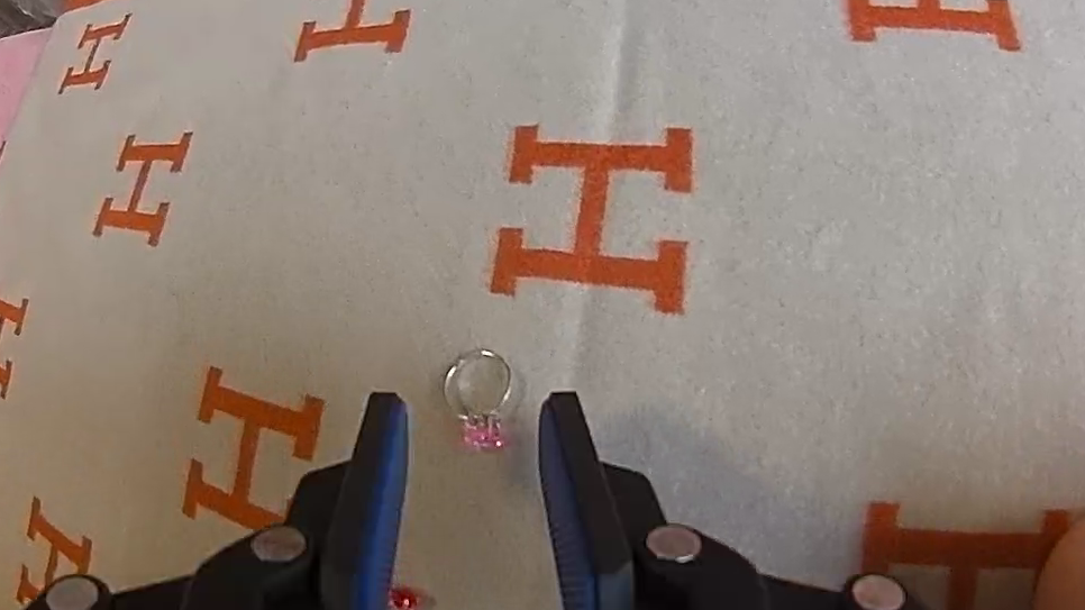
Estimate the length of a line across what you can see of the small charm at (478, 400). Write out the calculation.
True span ≈ 2.3 cm
Opposite edges: (478, 349), (478, 451)
Span in pixels = 451 - 349 = 102 px
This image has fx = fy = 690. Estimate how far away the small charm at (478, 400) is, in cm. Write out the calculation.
Distance = focal length × true span / span in pixels = 690 × 2.3 / 102 = 15.6 cm
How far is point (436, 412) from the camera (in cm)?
15.5
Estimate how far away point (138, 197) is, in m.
0.24
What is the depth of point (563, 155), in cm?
16.6
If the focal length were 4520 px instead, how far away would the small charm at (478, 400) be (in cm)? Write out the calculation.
Distance = focal length × true span / span in pixels = 4520 × 2.3 / 102 = 101.9 cm
